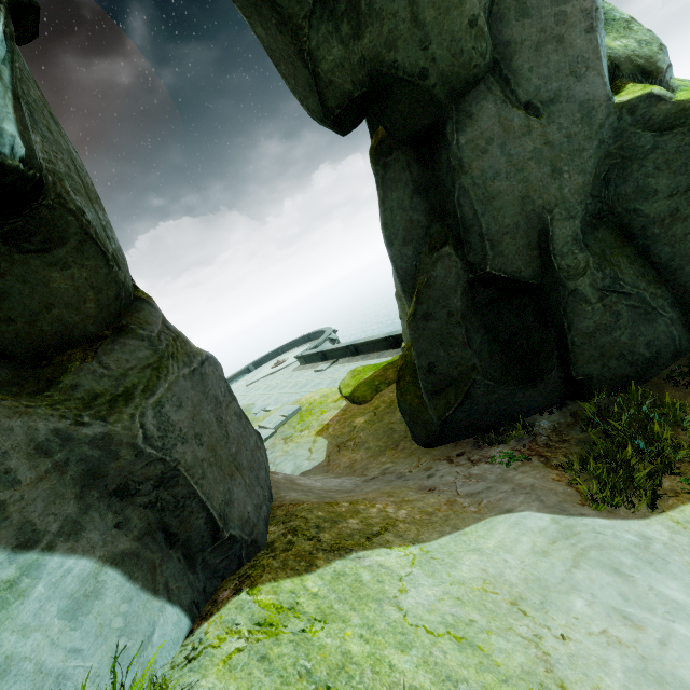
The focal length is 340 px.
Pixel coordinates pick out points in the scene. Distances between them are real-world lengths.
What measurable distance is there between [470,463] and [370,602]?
408 cm

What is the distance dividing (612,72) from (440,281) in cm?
483

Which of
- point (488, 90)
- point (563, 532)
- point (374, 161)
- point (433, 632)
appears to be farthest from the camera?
point (374, 161)

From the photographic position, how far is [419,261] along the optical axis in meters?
7.03

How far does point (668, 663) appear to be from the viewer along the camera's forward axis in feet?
8.83

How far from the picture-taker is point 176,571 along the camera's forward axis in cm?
288

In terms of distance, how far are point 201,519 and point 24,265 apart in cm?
247

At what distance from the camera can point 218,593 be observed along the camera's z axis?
122 inches

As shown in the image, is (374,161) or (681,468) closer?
(681,468)

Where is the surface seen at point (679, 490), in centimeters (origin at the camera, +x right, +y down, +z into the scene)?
(447, 194, 461)

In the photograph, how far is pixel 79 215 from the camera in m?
2.87

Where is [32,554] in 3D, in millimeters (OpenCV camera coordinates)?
(-1866, 1254, 2062)

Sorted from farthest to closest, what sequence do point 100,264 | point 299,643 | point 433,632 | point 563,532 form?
1. point 563,532
2. point 100,264
3. point 433,632
4. point 299,643

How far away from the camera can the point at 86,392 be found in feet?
8.75

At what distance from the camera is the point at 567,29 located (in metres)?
5.48

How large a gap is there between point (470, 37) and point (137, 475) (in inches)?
276

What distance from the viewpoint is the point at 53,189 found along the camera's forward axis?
8.72 feet

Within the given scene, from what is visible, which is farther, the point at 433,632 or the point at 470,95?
the point at 470,95

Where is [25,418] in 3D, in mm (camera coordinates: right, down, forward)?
(-2067, 477, 2230)

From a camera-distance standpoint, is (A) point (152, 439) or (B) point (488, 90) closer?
(A) point (152, 439)

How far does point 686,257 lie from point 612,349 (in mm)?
1922

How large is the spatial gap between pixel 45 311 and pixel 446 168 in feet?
19.8

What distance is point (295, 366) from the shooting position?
2888 cm
